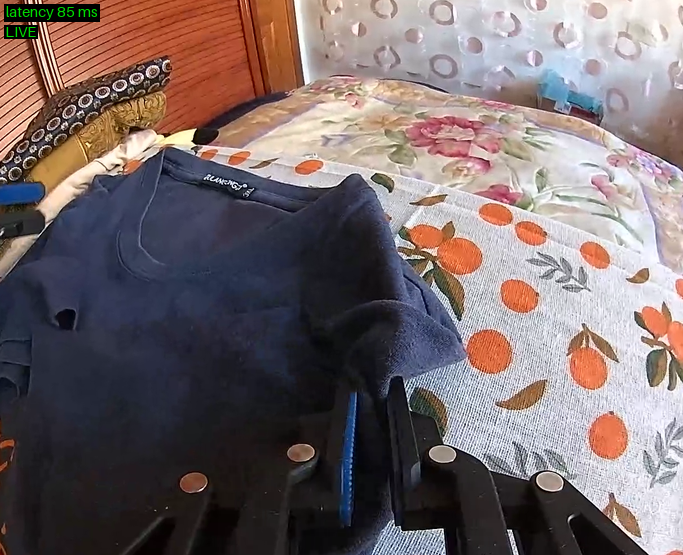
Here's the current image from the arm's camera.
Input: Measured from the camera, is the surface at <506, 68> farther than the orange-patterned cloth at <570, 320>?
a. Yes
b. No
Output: a.
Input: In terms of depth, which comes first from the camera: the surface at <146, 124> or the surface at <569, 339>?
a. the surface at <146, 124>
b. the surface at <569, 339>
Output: b.
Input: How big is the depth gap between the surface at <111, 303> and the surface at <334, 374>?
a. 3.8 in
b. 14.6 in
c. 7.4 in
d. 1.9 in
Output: d.
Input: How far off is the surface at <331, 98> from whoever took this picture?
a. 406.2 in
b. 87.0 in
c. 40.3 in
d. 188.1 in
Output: c.
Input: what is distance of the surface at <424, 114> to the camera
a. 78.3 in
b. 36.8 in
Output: b.
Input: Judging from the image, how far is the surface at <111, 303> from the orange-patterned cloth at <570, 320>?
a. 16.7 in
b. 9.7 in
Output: b.
